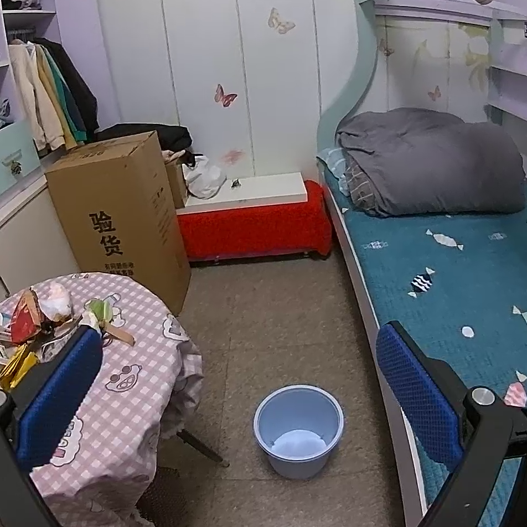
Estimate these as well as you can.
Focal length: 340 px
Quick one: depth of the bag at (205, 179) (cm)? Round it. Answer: 179 centimeters
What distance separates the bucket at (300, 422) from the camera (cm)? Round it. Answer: 98 centimeters
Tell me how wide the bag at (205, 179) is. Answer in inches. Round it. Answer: 9 inches
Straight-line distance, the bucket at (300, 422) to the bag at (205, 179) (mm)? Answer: 1269 millimeters
